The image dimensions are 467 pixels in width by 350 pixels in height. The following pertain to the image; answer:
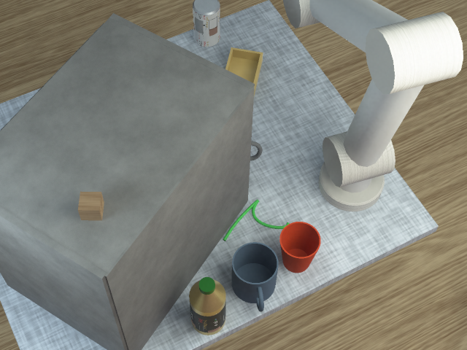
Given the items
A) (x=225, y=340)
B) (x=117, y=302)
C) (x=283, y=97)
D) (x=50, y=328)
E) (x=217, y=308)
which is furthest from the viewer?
(x=225, y=340)

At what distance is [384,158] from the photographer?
1611 millimetres

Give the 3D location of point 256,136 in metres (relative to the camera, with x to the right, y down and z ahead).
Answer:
(0.054, -0.089, 1.822)

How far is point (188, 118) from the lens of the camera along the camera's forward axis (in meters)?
1.35

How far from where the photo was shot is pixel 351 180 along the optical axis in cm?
161.8

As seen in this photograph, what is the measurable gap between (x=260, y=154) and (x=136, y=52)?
1.435 feet

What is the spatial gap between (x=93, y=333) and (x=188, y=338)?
0.19 metres

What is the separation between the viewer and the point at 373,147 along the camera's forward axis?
1516 mm

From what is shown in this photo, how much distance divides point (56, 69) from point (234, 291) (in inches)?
69.34

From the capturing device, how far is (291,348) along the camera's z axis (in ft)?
8.22

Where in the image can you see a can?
[206,22]

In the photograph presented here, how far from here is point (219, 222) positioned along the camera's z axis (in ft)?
5.27

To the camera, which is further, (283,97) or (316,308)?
(316,308)

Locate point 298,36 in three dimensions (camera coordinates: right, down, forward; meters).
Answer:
(0.263, -0.567, 3.194)

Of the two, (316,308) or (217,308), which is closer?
(217,308)

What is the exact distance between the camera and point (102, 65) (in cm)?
140.5

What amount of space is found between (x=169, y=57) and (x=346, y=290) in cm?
142.5

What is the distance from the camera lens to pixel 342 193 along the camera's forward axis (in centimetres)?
170.4

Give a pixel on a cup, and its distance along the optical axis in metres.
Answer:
(298, 245), 1.657 metres
